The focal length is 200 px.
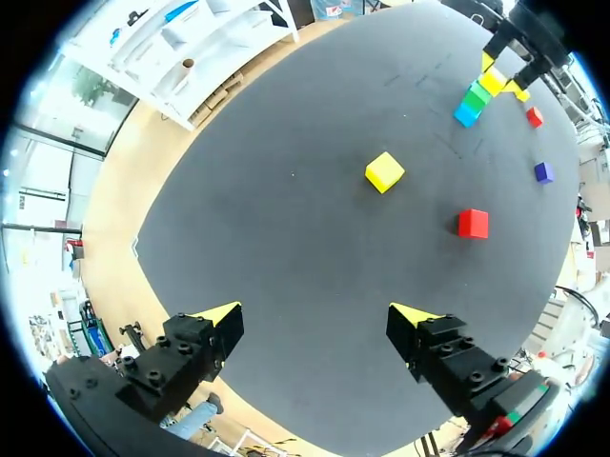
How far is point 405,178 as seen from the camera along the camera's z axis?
0.219 metres

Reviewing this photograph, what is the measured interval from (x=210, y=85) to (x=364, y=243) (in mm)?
1484

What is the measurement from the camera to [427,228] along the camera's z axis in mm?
212

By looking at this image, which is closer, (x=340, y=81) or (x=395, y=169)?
(x=395, y=169)

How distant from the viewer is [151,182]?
4.033 ft

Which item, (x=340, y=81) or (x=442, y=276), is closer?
(x=442, y=276)

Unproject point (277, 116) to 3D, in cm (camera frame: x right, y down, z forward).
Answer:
(-5.2, -16.7, 25.0)

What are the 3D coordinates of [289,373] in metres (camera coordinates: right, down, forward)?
(-0.035, 0.199, 0.232)

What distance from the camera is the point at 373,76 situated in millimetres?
230

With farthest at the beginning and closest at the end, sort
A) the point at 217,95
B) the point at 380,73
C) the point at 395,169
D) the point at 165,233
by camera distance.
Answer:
the point at 217,95
the point at 165,233
the point at 380,73
the point at 395,169

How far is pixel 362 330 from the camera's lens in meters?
0.219

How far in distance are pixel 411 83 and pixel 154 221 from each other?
1.630 feet

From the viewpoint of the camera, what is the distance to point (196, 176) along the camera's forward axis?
0.270 m

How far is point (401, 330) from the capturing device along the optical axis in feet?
0.278

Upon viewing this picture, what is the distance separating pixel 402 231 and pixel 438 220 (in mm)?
51

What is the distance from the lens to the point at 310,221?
23.6 centimetres

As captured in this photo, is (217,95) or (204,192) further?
(217,95)

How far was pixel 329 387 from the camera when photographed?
0.727 ft

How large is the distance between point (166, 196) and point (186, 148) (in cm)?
126.3

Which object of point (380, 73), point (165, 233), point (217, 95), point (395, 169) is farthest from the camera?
point (217, 95)

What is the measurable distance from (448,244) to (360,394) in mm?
239

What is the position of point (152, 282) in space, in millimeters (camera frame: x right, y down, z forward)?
(-310, 95, 283)

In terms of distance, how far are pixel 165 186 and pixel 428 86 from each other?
47.8cm
